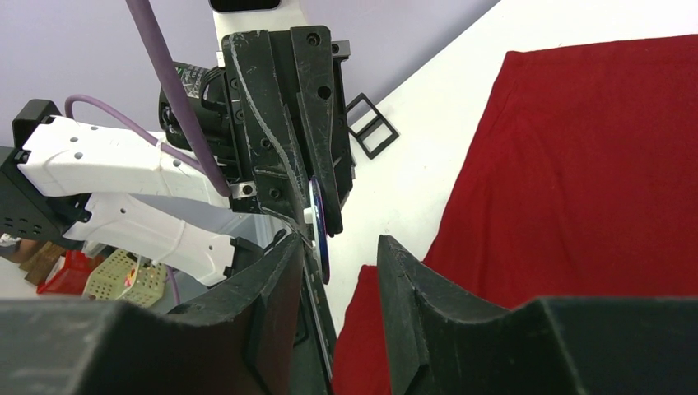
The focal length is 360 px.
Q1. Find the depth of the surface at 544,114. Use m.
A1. 0.485 m.

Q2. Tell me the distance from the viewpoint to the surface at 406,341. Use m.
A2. 0.080 m.

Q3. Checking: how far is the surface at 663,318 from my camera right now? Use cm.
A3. 3.3 cm.

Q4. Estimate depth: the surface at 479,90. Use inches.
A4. 23.1 in.

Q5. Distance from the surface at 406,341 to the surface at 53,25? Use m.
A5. 0.693 m.

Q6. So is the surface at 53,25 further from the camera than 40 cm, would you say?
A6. Yes.

